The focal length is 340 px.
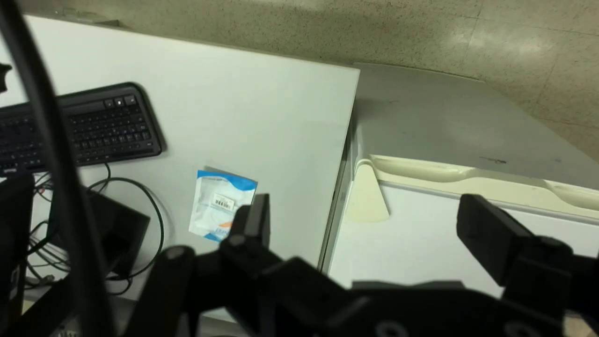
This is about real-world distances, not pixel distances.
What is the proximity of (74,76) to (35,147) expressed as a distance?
0.19 m

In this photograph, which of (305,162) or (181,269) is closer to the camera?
(181,269)

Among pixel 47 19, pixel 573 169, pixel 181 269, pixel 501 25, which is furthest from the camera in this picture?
pixel 501 25

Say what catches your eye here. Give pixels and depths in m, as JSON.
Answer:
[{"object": "white desk", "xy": [290, 108], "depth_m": 0.669}, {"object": "blue-and-white sachet", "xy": [220, 199], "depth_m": 0.799}, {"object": "white mini-fridge", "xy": [411, 243], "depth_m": 0.613}, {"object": "black keyboard", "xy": [103, 127], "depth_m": 0.716}]

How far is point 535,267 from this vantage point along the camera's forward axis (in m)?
0.10

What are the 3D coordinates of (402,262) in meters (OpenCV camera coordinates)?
(0.188, 0.172, 0.636)

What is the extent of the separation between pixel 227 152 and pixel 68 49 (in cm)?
36.6

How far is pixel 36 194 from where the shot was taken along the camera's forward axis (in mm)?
873

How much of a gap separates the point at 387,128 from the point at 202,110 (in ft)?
1.22

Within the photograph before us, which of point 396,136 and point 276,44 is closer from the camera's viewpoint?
point 396,136

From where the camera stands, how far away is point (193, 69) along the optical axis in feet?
2.17

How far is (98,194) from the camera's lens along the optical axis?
0.85 metres

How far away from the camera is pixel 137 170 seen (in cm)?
79.4

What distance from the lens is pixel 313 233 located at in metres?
0.80

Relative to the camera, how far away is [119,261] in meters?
0.93

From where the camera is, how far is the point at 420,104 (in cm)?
84.9

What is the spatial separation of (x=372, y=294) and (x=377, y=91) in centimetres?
86.4

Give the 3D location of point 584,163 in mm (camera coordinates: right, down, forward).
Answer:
(511, -11, 619)
